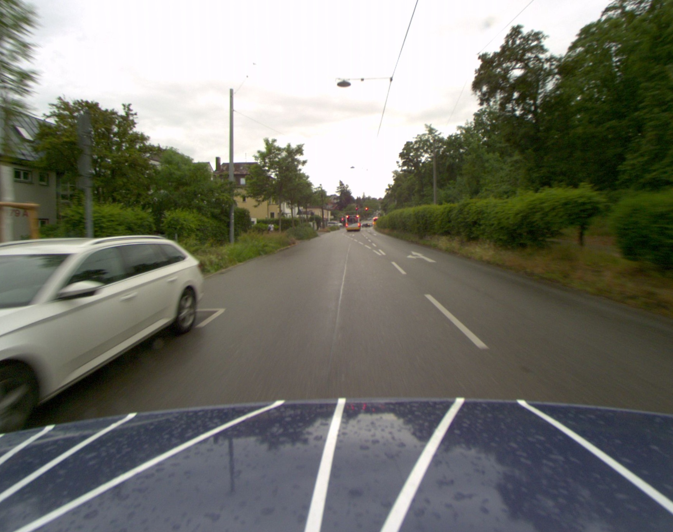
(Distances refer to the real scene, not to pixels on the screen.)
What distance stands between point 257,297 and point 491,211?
349 inches

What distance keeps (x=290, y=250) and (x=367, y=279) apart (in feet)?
39.2

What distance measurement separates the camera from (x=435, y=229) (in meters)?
21.8

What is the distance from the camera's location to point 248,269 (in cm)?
1312

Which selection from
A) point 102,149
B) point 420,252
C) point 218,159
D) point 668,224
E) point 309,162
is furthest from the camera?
point 218,159

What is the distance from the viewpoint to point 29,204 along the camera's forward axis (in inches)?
829

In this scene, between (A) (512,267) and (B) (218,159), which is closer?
(A) (512,267)

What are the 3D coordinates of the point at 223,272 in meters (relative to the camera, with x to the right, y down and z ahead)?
(-3.91, 0.19, 12.36)

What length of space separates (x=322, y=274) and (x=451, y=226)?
9.48m

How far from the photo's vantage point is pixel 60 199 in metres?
23.6

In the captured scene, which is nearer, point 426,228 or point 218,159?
point 426,228

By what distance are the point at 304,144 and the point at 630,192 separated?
63.1 feet

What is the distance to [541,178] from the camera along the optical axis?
1752cm

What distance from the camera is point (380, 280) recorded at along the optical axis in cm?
1023

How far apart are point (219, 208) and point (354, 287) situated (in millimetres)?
16031

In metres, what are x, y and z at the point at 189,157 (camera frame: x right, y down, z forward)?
(-9.73, -7.23, 22.62)

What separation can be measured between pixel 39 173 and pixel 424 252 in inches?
942

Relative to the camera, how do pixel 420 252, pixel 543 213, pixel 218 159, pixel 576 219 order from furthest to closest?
pixel 218 159, pixel 420 252, pixel 543 213, pixel 576 219

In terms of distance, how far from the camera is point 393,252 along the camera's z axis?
18533 mm

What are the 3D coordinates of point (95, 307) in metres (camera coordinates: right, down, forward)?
(-2.29, 0.38, 3.44)

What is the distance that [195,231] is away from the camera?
1870 centimetres

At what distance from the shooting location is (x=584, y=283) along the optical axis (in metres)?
7.86

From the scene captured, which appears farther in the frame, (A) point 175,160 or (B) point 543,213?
(A) point 175,160
